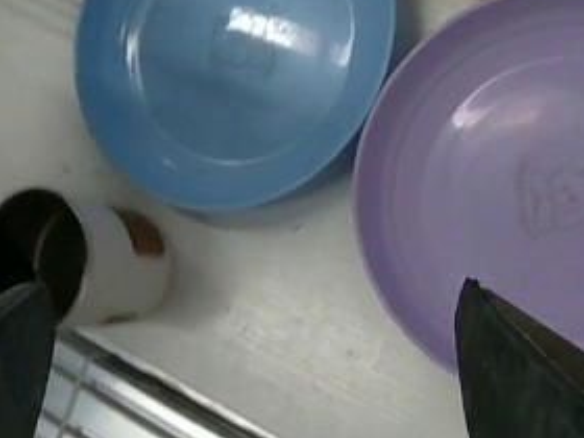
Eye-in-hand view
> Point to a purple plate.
<576, 176>
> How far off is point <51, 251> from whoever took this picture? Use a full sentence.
Point <51, 251> sits 43.2 centimetres from the camera.
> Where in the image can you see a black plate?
This image doesn't seem to have a black plate in it.
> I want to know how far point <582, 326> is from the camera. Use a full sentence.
As far as I can tell, point <582, 326> is 39.4 centimetres from the camera.
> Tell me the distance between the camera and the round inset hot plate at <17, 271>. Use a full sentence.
I can't answer that: there isn't a round inset hot plate in the photo.
